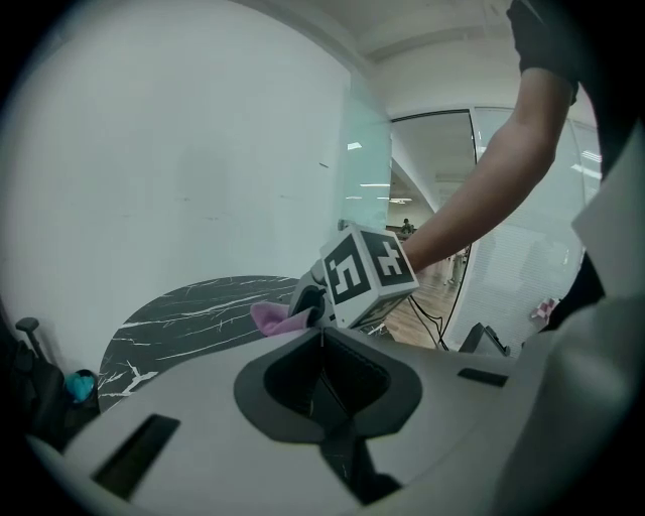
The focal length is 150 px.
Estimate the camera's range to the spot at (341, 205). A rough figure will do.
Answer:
111 cm.
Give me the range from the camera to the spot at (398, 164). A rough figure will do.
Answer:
217 cm.
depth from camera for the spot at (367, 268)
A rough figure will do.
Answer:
11 cm.
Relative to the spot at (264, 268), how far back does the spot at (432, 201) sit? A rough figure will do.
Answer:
291 cm.
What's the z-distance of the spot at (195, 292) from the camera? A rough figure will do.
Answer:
47 cm.
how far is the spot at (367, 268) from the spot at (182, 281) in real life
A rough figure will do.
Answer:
76 cm.
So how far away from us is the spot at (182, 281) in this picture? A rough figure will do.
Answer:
52 cm.
